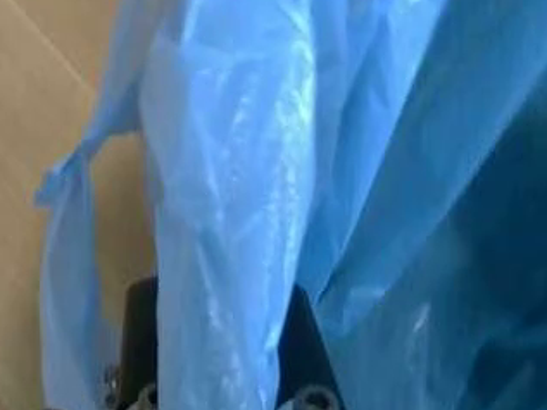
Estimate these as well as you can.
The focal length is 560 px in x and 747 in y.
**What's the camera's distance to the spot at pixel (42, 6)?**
Close to 36.2 centimetres.

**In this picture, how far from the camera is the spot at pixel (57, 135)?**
Roughly 34.0 centimetres.

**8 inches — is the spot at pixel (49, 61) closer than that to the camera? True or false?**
False.

